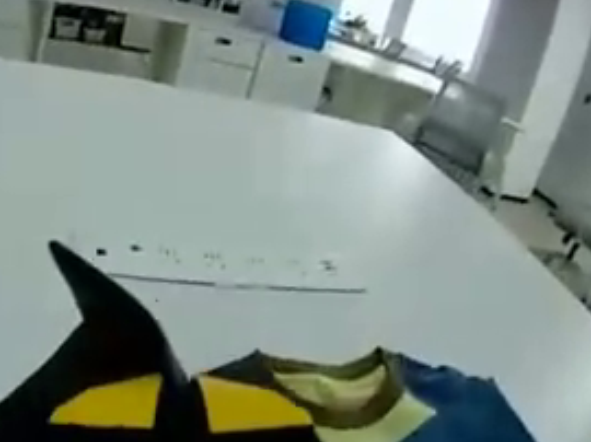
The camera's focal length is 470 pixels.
the depth at the thin pale strip at (211, 268)?
Estimated at 40.7 cm.
the depth at the spot at pixel (546, 149)?
Estimated at 402.7 cm.
the depth at the spot at pixel (517, 149)?
Estimated at 386.9 cm.
the depth at the spot at pixel (543, 171)?
Estimated at 446.0 cm.
